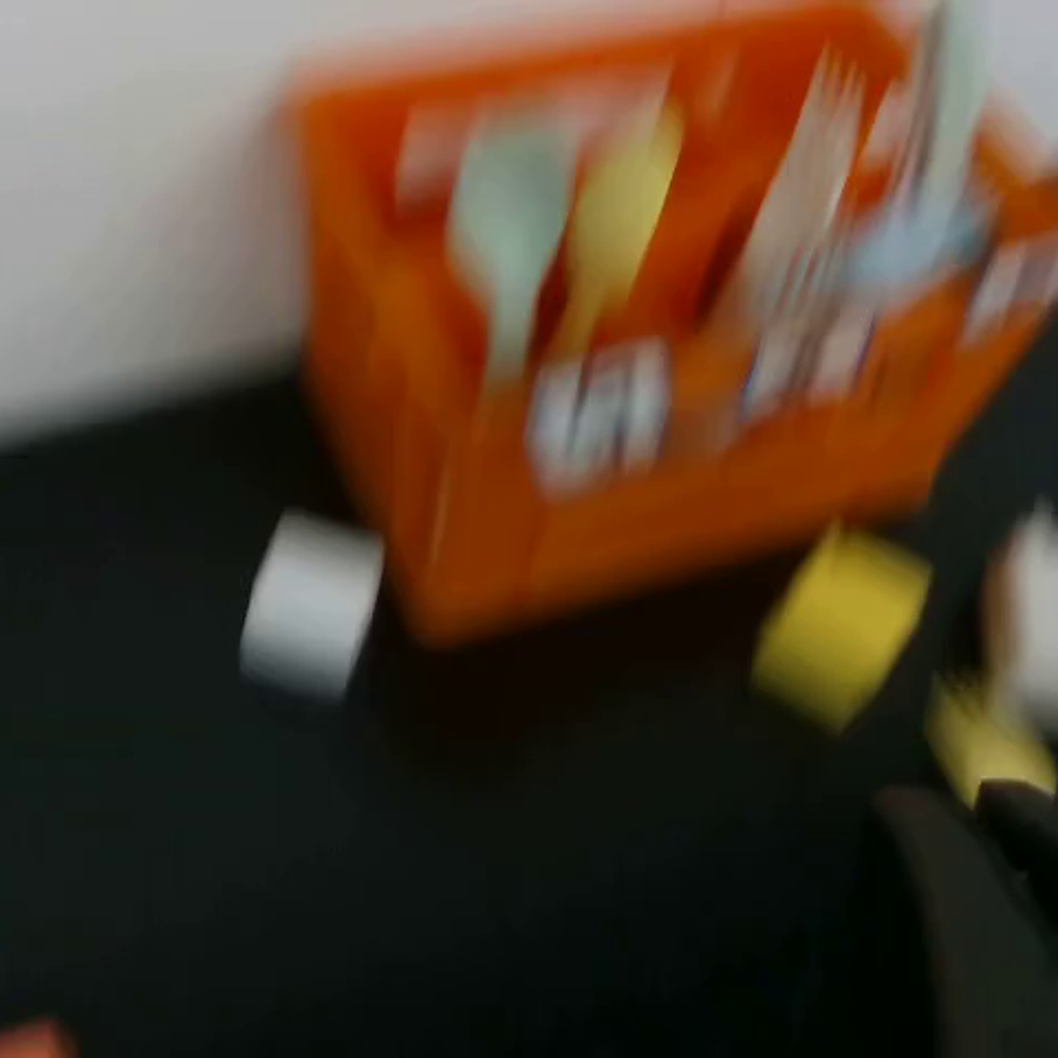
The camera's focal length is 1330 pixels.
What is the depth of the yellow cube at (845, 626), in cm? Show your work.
True size ≈ 4.2 cm
Opposite edges: (789, 590), (895, 658)
Size in the image = √((895 − 789)² + (658 − 590)²) = 126 px
Depth = focal length × true size ÷ size in the image = 1330 × 4.2 ÷ 126 = 44.3 cm
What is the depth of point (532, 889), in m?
0.435
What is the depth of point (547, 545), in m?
0.463
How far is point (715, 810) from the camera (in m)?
0.455
